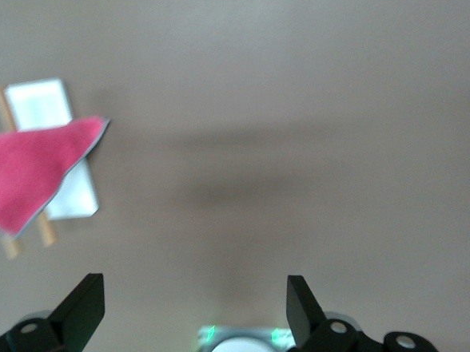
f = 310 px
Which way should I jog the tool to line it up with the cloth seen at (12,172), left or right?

The answer is left.

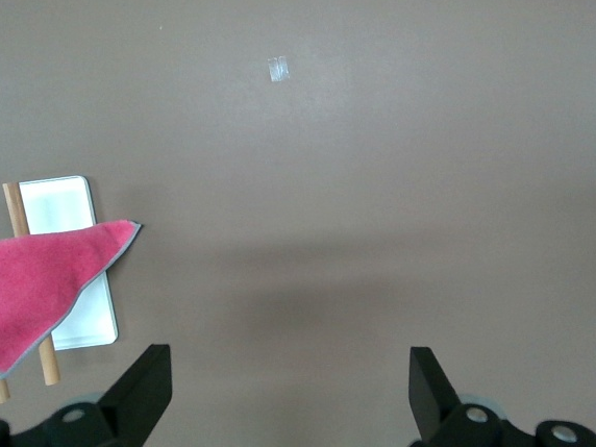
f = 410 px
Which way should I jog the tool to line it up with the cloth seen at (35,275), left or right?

The answer is left.

